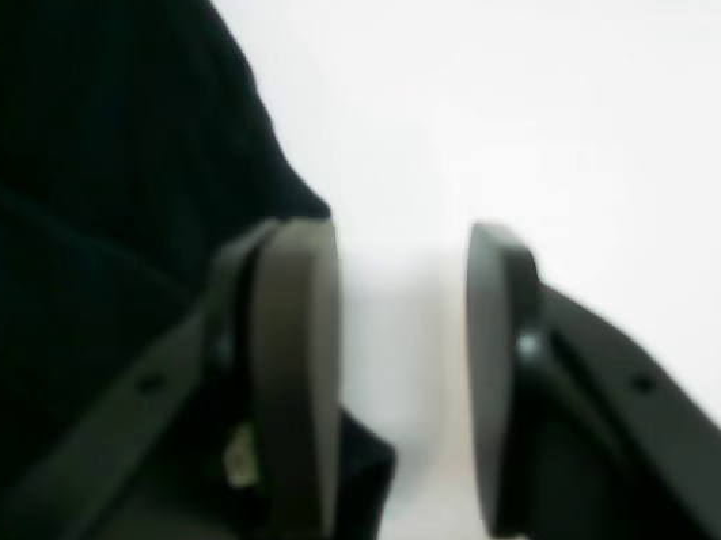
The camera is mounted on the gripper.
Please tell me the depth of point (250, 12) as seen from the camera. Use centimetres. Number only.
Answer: 16.5
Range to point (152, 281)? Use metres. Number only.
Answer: 0.160
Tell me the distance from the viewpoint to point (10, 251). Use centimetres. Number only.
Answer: 17.0
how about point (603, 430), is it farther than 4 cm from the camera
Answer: yes
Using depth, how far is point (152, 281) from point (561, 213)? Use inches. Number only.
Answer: 3.4
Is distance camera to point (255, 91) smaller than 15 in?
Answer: yes
